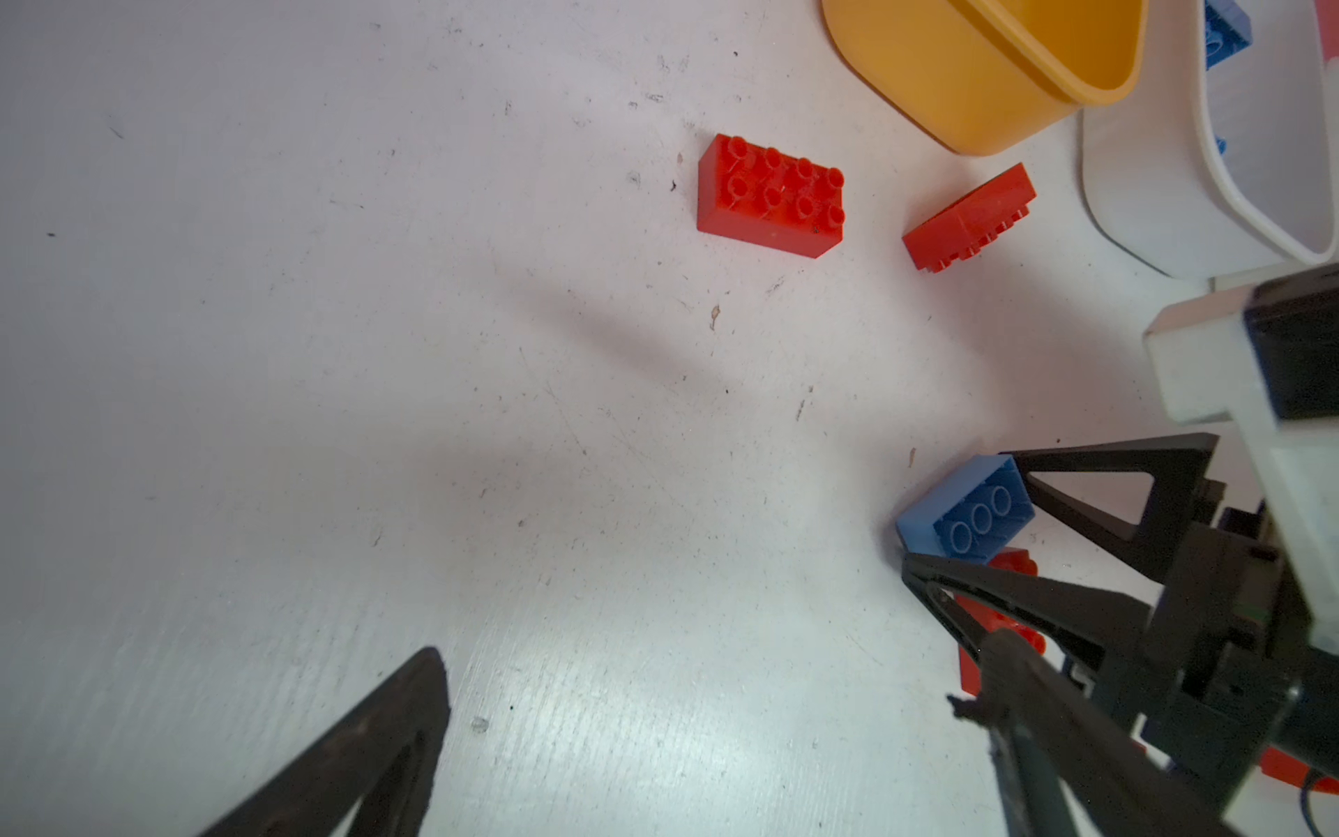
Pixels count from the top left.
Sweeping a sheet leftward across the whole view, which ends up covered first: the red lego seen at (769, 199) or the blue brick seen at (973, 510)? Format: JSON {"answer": "the blue brick"}
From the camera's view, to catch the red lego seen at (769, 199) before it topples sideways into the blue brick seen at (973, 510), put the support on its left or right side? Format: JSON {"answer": "right"}
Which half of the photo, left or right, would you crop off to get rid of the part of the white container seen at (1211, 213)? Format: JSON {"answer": "right"}
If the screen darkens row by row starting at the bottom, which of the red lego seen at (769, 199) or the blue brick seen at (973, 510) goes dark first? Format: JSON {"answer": "the blue brick"}
